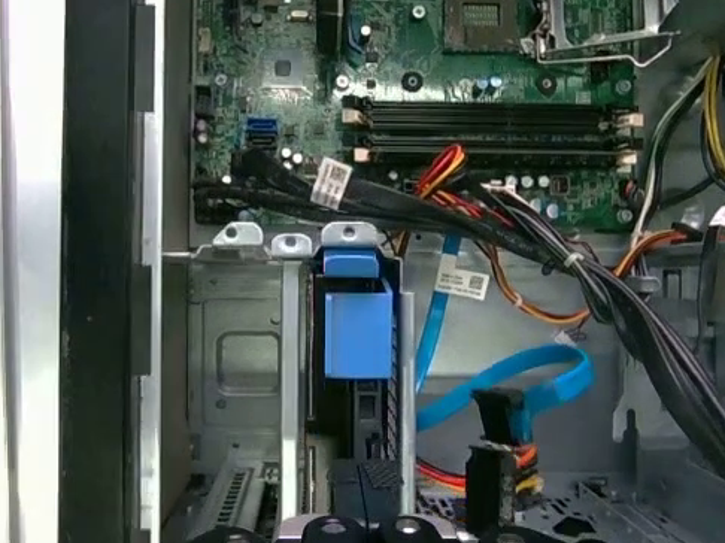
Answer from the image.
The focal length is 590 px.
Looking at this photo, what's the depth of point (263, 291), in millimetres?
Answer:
333
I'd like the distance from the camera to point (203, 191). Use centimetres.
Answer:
28.4
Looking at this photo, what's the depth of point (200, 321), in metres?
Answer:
0.331
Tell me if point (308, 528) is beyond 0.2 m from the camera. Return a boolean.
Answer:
false
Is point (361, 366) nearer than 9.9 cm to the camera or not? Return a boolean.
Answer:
false
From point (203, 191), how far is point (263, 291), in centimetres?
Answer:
7.4
